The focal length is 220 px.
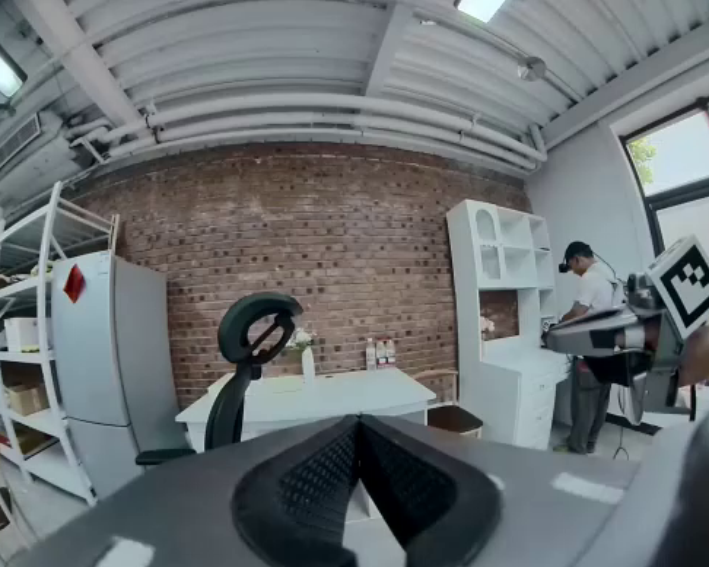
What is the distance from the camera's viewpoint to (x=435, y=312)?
1680mm

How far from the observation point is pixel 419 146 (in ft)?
5.95

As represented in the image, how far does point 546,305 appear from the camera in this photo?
1.69 m

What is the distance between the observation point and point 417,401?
0.95 meters

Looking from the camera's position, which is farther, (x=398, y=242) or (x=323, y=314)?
(x=398, y=242)

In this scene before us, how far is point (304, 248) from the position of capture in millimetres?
1553

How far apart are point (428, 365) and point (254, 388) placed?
1270 mm

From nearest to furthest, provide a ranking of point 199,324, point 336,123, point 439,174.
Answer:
point 199,324 < point 336,123 < point 439,174

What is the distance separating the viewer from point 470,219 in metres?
1.49

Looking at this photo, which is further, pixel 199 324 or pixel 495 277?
pixel 495 277

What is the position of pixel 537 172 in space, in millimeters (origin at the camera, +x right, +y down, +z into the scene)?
(2085, -1349, 2000)

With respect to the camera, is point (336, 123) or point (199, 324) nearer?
point (199, 324)

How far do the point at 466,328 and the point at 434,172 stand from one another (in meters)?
1.41

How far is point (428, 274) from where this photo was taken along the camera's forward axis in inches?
67.37

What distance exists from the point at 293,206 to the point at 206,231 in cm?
66.3

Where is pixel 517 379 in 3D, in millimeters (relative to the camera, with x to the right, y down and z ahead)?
(957, 545, 1033)

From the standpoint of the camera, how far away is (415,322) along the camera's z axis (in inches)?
64.39

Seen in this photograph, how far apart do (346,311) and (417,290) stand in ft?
1.91

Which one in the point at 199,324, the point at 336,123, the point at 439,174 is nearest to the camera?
the point at 199,324

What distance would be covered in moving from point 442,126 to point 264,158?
1.51 m

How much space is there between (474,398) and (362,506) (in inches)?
42.73

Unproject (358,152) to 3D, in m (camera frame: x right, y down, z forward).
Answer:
(0.025, -1.113, 1.753)

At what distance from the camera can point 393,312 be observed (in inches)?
63.49
